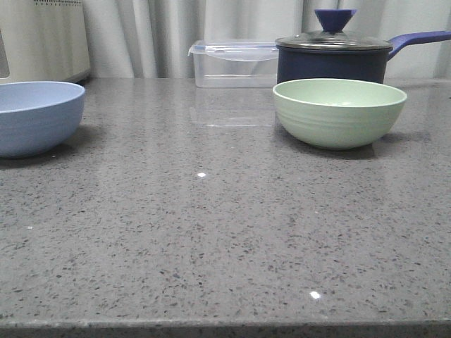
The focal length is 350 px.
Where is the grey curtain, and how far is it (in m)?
(108, 38), 0.716 m
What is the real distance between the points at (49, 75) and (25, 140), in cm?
26.7
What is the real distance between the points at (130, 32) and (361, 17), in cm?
50.3
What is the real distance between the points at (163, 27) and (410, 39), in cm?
50.4
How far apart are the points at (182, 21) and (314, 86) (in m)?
0.420
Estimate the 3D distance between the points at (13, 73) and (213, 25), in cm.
39.5
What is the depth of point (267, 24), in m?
0.736
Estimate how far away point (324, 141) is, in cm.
33.8
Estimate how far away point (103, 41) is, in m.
0.716
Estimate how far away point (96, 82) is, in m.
0.750
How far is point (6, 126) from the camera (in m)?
0.298
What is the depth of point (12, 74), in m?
0.494
